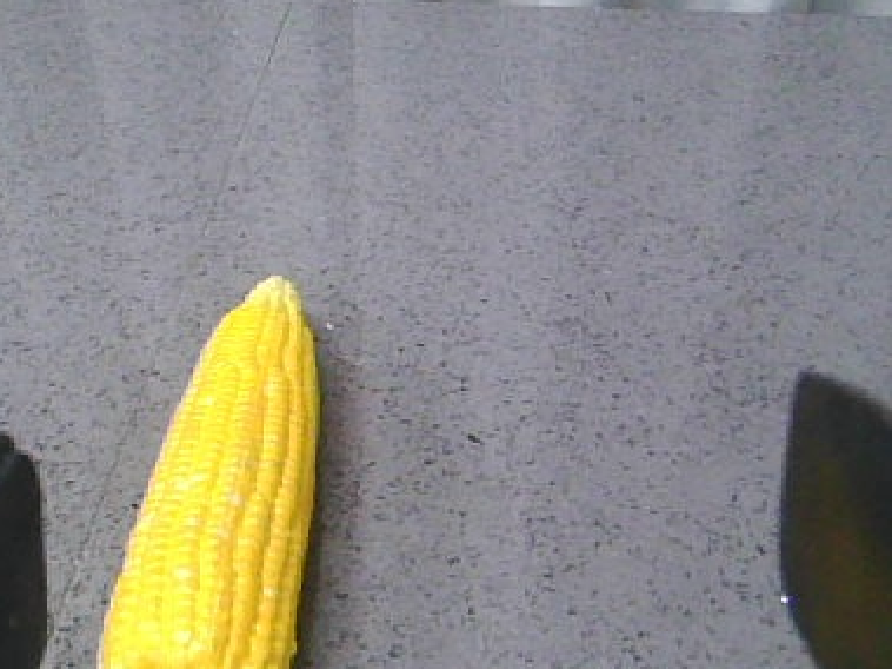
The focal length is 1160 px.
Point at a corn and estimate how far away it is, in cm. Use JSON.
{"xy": [198, 634], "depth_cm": 29.3}
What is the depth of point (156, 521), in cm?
32.7
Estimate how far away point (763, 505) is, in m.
0.387
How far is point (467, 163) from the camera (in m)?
0.560
